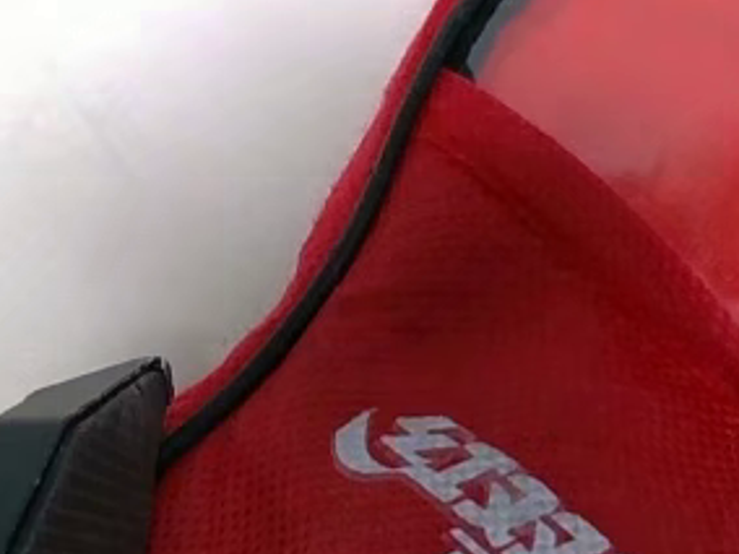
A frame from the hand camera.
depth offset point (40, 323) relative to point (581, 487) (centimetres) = 2.9
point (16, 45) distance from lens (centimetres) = 15.2
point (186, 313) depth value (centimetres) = 12.8
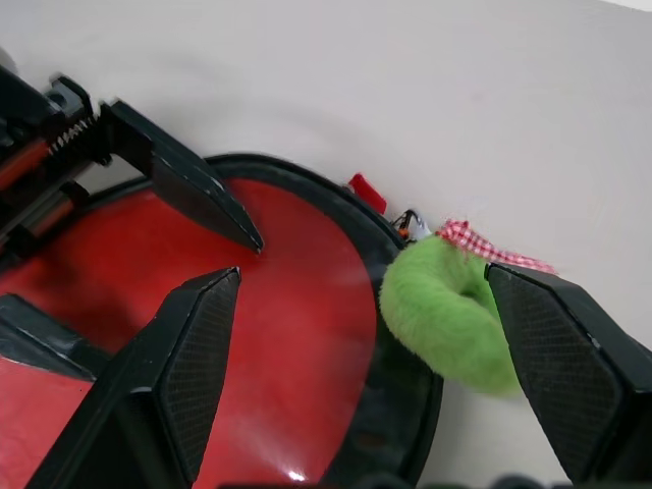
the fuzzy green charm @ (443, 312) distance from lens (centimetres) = 12.3
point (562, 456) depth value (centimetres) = 7.1
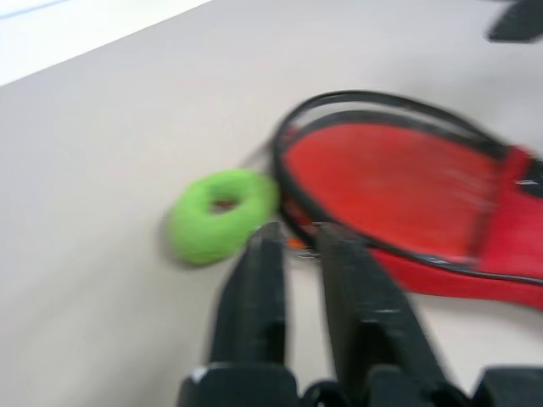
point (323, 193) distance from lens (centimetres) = 19.6
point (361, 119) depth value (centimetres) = 26.2
